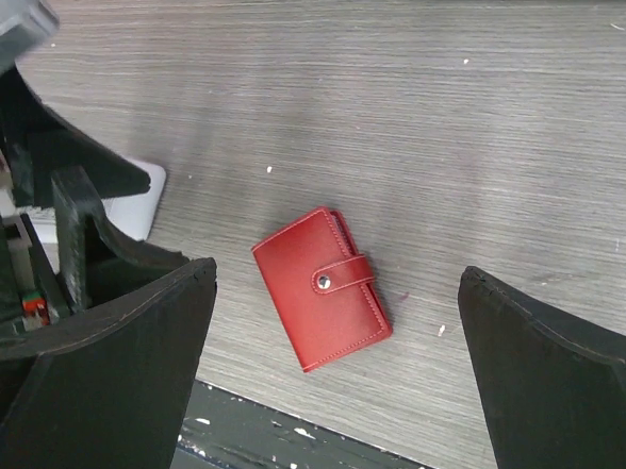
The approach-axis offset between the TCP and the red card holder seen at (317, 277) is 0.08 metres.
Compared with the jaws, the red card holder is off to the left.
